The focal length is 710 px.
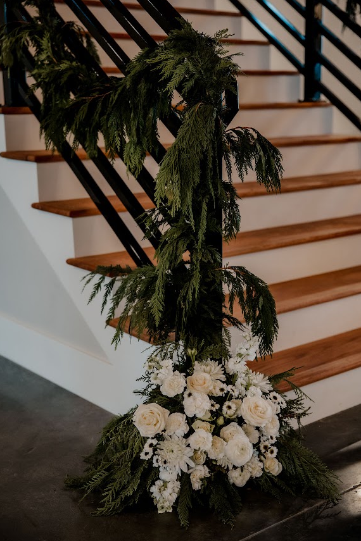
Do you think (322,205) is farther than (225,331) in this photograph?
Yes

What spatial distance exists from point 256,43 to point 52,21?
1669 mm

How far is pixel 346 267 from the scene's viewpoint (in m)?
3.09

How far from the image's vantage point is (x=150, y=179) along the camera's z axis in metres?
2.21

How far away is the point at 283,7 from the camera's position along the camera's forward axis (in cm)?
469

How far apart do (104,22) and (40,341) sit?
173cm

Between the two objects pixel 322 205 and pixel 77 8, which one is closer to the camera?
pixel 77 8

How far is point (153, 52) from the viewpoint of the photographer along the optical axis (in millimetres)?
1955

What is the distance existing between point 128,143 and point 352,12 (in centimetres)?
159

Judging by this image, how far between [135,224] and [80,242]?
0.76 ft

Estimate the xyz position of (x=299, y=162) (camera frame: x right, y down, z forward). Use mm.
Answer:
(569, -516, 3365)

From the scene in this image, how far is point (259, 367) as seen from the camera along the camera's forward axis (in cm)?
243

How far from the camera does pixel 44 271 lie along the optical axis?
115 inches

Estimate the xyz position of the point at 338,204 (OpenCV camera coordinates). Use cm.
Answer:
(73, -31, 325)

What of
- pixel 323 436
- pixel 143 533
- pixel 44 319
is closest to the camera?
pixel 143 533

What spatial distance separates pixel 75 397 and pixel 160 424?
40.3 inches

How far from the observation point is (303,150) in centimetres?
337

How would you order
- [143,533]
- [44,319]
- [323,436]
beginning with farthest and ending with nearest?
[44,319], [323,436], [143,533]

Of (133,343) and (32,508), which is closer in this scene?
(32,508)

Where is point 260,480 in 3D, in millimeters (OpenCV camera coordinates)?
(231, 607, 2040)

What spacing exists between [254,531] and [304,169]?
6.43 feet

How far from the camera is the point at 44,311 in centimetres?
304

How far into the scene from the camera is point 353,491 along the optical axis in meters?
2.07
